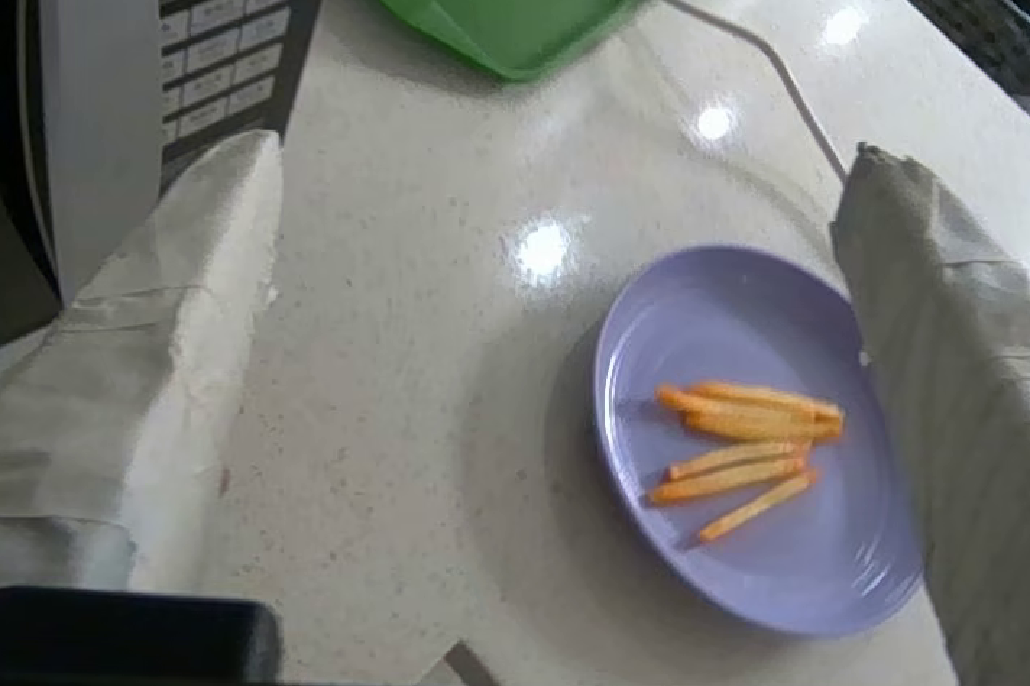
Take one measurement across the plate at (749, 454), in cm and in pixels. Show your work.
True span ≈ 18.2 cm
Edges: (688, 250), (803, 634)
Span in pixels = √((803 - 688)² + (634 - 250)²) = 401 px
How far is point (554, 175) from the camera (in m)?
0.498
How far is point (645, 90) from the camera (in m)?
0.548
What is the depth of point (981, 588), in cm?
9.0
